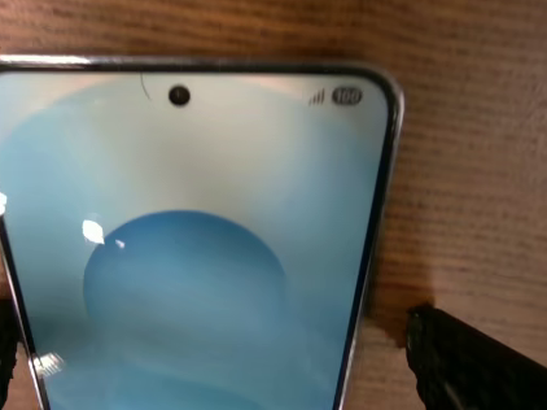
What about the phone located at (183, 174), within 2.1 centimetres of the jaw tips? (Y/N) N
